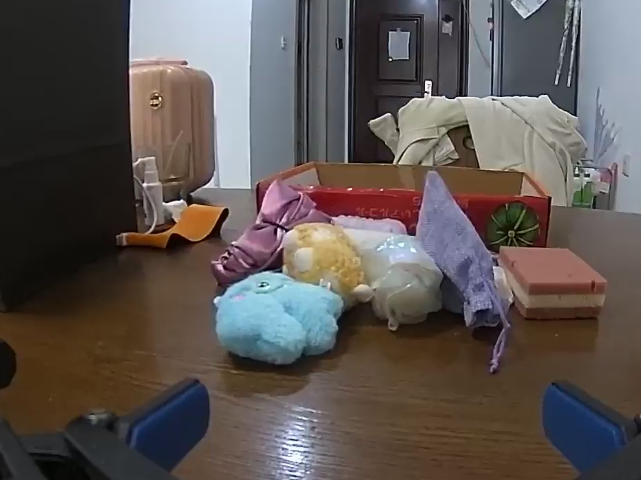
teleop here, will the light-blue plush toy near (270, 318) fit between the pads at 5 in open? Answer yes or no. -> Yes
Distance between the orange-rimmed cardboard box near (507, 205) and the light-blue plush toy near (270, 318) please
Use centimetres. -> roughly 30 cm
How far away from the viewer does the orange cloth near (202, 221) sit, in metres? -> 0.62 m from the camera.
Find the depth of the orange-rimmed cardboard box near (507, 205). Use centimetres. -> Approximately 52 cm.
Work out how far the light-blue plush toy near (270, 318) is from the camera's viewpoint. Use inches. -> It's about 13 in away.
